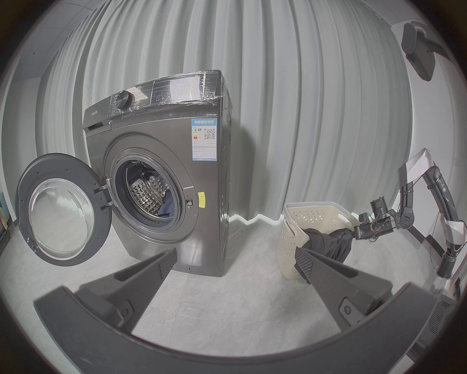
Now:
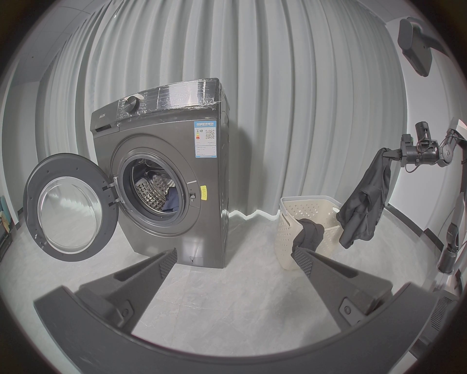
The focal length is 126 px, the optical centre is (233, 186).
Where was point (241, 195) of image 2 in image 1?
[242, 199]
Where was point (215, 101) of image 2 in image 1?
[216, 95]
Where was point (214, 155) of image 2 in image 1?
[214, 158]
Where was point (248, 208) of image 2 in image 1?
[249, 212]
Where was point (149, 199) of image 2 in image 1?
[145, 202]
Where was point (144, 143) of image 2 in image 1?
[137, 143]
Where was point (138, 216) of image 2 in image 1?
[132, 221]
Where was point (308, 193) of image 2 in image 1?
[313, 199]
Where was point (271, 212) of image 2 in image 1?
[274, 217]
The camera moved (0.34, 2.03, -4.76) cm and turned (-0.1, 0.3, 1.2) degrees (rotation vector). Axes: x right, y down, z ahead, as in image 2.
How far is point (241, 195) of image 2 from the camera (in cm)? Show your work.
Match in image 1: (242, 199)
Lens distortion: small
Without the rotation = (242, 199) rotated by (0.1, -0.3, -1.2) degrees = (242, 199)
Shift in y = 199 - 195 = 4 px, too small to triangulate
Depth ≈ 103.4 cm
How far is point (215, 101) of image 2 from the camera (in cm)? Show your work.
Match in image 1: (216, 95)
Lens distortion: too large to triangulate
Depth ≈ 30.3 cm
